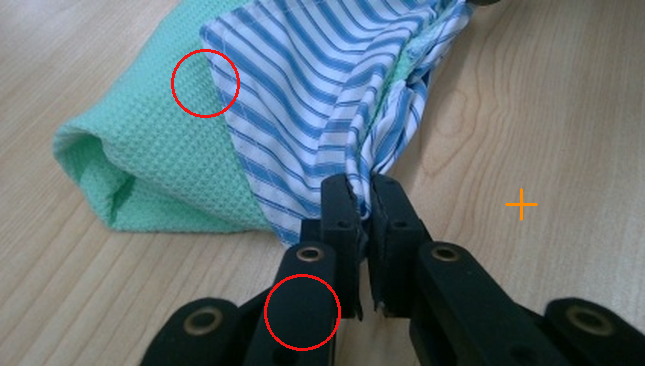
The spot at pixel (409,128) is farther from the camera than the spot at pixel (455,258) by 1.6 in.
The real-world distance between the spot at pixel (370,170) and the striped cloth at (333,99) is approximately 1.6 in.
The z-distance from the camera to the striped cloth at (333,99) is 5.0 in.
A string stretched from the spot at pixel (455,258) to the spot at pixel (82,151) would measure 5.4 in.
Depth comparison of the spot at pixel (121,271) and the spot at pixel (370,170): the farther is the spot at pixel (121,271).
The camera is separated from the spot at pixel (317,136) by 4.7 in.
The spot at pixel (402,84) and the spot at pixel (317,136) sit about 1.4 in from each other.
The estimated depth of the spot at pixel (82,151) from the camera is 5.0 in.
